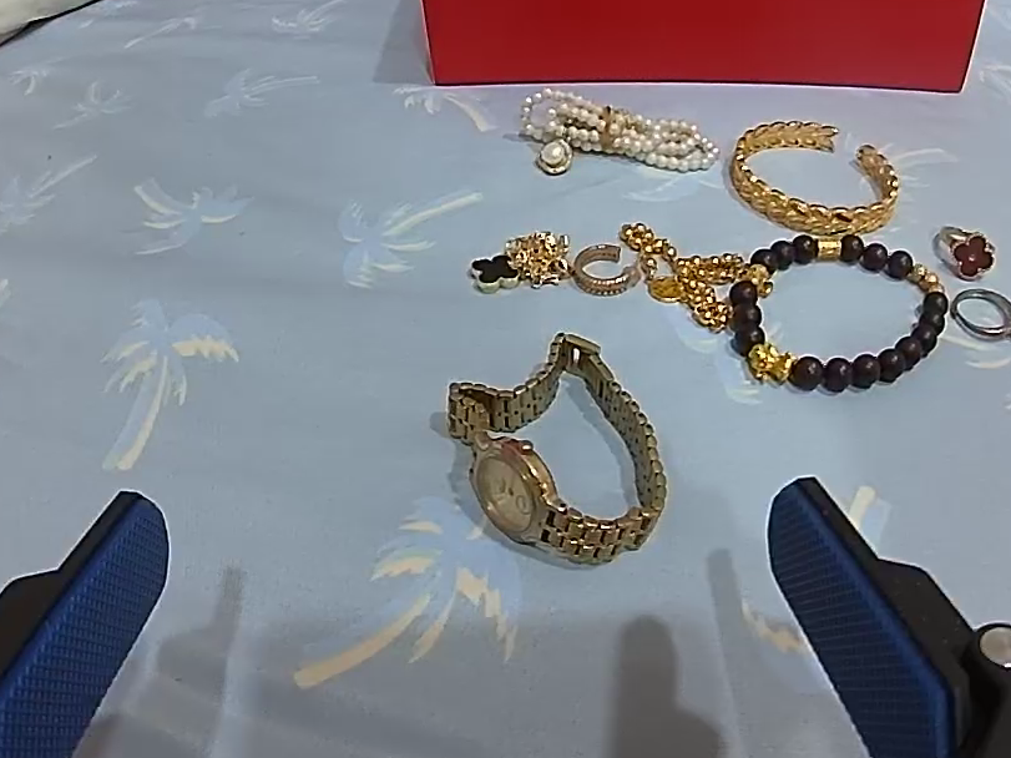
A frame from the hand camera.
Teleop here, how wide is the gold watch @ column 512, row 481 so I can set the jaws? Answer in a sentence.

In reality, the gold watch @ column 512, row 481 is 0.041 m wide.

